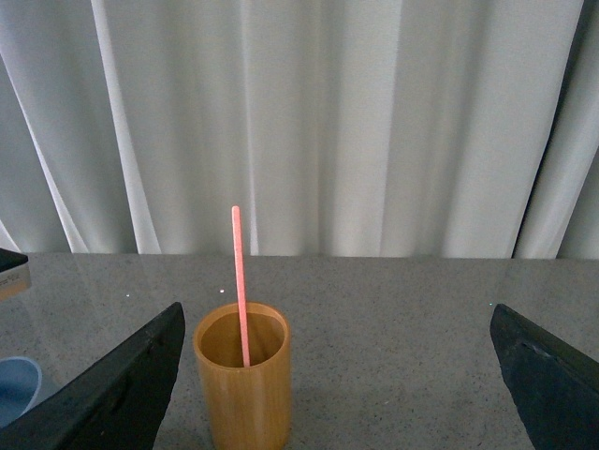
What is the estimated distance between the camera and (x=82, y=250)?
0.659 metres

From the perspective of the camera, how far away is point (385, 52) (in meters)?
0.473

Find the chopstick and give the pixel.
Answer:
(241,282)

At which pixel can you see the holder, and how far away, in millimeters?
(241, 388), 286 millimeters

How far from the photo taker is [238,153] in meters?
0.588

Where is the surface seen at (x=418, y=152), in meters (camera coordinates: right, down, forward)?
(0.176, -0.115, 0.551)

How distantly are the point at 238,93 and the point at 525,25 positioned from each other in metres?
0.384

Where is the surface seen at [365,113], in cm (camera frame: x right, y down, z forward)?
(9.1, -16.1, 51.9)

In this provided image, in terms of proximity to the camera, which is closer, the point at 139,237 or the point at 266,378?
the point at 266,378

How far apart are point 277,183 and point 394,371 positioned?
1.029 ft

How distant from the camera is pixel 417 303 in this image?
0.538 meters

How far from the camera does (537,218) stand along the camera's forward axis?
0.603m

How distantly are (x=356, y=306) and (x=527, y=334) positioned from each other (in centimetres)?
45.8

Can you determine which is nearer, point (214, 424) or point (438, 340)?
point (214, 424)

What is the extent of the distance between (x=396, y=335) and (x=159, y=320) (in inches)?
17.36

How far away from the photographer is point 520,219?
0.611 metres

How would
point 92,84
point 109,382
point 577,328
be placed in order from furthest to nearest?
point 92,84 → point 577,328 → point 109,382

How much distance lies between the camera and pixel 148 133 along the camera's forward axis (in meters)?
0.533

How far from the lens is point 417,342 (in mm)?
473
